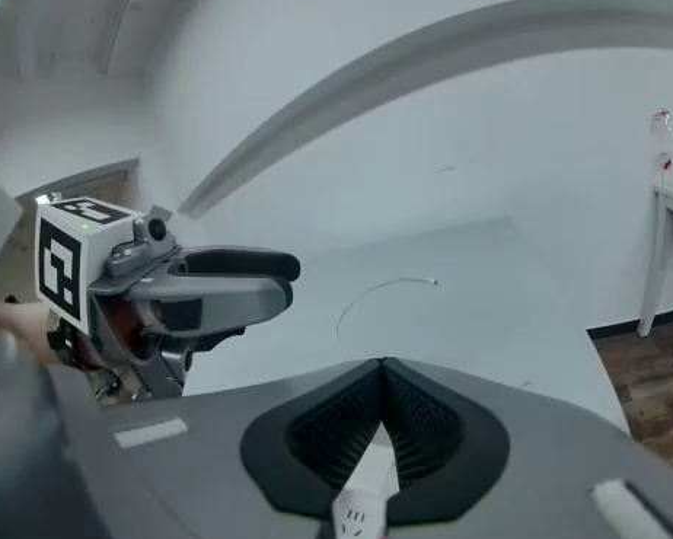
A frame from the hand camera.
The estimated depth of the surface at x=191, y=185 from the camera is 1642 millimetres.
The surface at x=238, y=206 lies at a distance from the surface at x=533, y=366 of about 1882 millimetres.
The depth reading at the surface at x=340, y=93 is 856 millimetres.
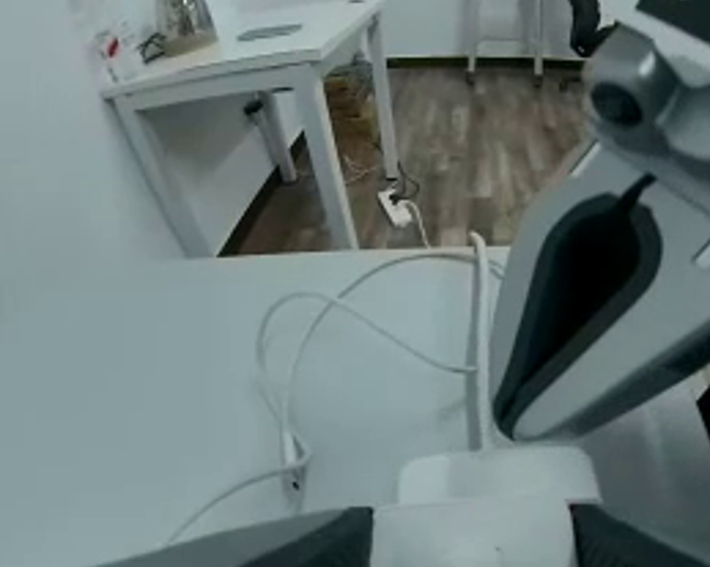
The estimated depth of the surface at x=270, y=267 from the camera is 353 millimetres.
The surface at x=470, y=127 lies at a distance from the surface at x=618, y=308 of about 2282 millimetres.
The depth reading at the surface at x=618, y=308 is 107 millimetres.
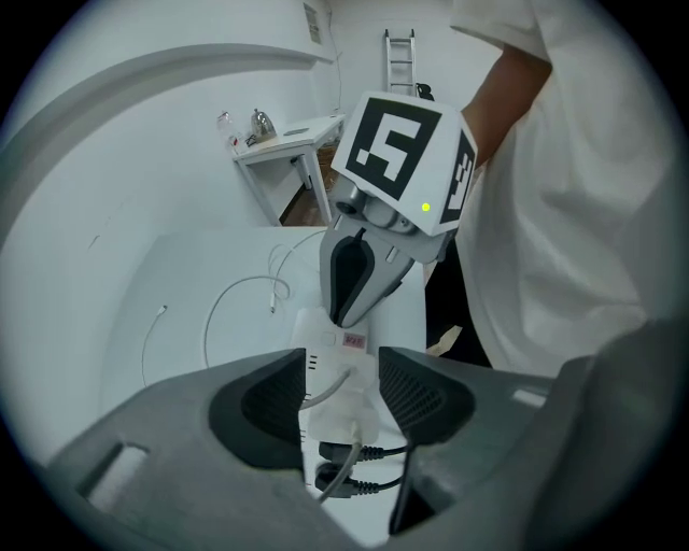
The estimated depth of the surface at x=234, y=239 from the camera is 358 millimetres.
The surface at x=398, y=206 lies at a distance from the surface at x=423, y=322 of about 173 millimetres.
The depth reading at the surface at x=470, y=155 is 95 millimetres.
